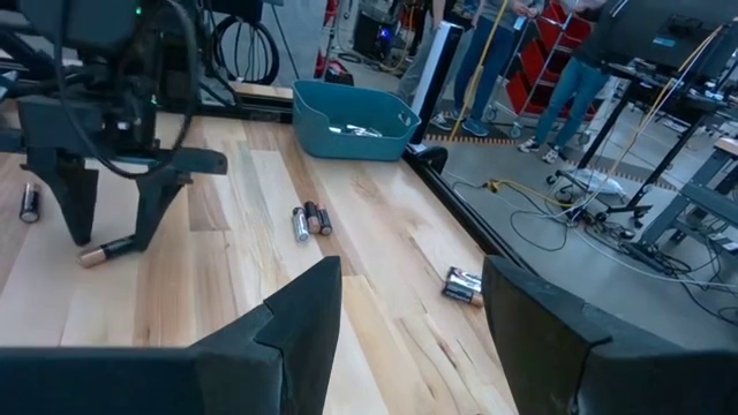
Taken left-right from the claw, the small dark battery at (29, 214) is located 32.8 cm left.
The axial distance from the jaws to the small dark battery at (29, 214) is 21.8 cm.
